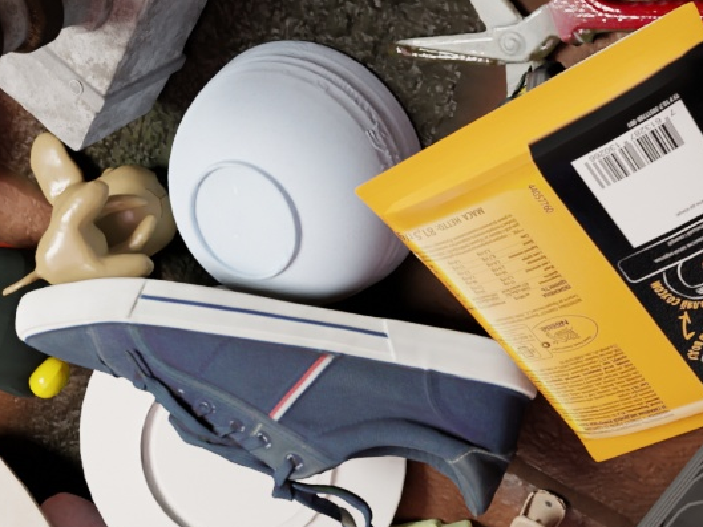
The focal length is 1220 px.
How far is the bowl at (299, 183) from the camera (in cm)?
66.3
